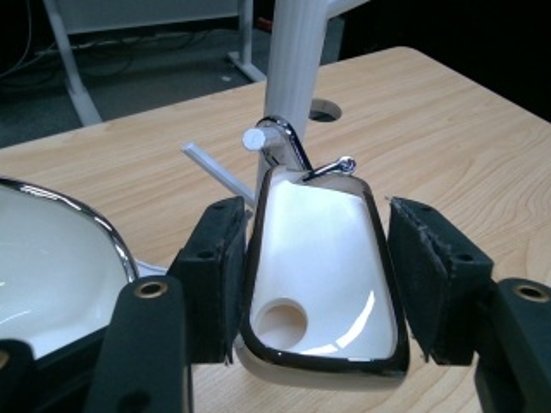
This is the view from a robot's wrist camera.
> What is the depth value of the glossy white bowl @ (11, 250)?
7.6 inches
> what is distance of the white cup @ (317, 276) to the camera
3.3 inches
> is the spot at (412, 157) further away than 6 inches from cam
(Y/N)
Y
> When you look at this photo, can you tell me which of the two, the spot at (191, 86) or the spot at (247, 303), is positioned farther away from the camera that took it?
the spot at (191, 86)
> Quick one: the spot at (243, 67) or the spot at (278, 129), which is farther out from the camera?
the spot at (243, 67)
